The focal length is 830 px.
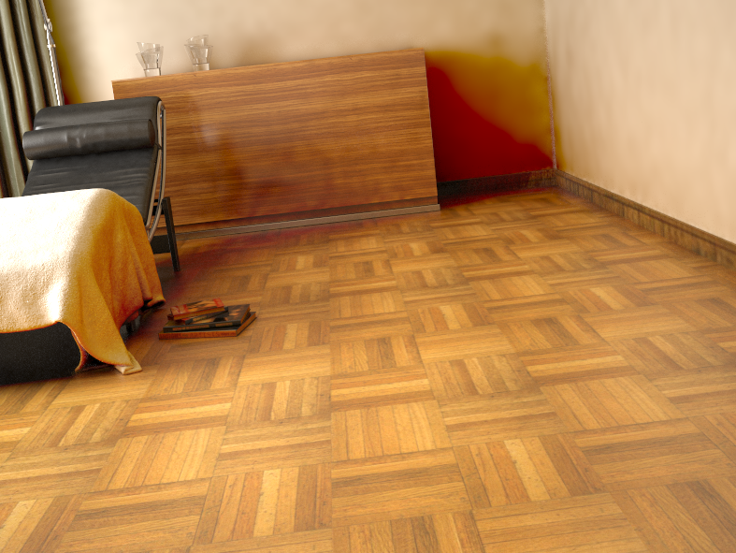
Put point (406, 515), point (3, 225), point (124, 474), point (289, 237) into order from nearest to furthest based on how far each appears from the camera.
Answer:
point (406, 515) → point (124, 474) → point (3, 225) → point (289, 237)

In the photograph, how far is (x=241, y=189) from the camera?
14.7ft

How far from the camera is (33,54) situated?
4399mm

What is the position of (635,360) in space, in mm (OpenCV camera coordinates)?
(699, 219, 2179)

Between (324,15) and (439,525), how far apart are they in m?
3.75

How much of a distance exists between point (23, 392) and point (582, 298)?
1755mm

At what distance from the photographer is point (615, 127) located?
384 cm

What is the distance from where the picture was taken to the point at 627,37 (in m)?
3.53

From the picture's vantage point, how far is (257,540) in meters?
1.55

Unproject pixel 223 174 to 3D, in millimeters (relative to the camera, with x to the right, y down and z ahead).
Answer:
(-783, -555, 4468)

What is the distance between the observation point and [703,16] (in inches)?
110

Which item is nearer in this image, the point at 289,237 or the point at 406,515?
the point at 406,515

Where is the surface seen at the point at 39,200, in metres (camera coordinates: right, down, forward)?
(-1.10, -0.25, 2.76)

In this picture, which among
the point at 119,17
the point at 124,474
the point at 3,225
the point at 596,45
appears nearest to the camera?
the point at 124,474

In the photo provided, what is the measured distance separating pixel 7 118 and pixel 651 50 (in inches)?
128

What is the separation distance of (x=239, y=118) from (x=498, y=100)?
5.13ft

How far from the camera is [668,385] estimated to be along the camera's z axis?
2.01 metres

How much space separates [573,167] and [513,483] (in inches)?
128

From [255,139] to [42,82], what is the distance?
4.06ft

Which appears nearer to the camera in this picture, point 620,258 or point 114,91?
point 620,258

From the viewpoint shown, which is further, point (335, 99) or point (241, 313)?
point (335, 99)

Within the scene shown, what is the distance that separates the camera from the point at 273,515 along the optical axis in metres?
1.63

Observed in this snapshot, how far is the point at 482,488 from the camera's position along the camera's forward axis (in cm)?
164
